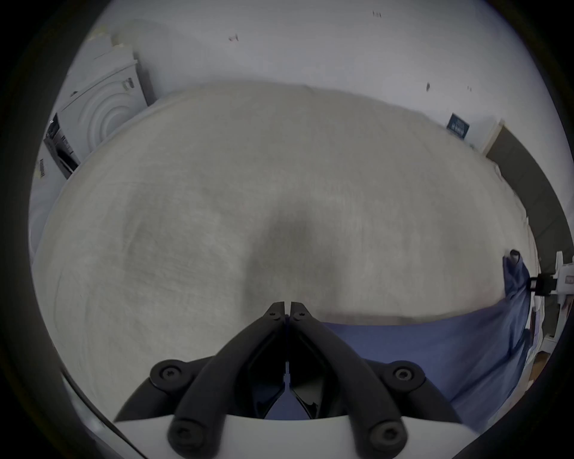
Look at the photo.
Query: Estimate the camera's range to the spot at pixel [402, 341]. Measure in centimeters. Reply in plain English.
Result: 11.6 centimetres from the camera.
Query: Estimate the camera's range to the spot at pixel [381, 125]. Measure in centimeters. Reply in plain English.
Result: 34.5 centimetres from the camera.
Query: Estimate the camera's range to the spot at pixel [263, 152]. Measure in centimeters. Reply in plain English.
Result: 24.2 centimetres from the camera.
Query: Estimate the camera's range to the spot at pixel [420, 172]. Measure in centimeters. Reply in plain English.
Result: 25.0 centimetres from the camera.
